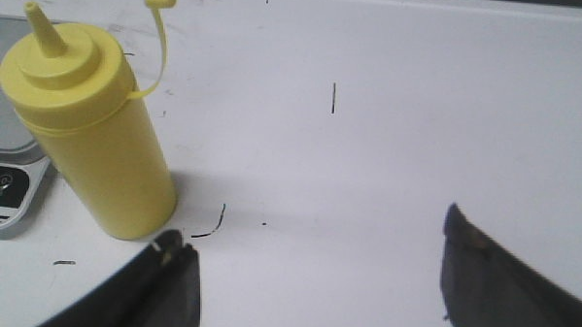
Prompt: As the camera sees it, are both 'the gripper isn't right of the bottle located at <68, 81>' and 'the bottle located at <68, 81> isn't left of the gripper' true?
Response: No

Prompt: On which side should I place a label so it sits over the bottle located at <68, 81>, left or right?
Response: Left

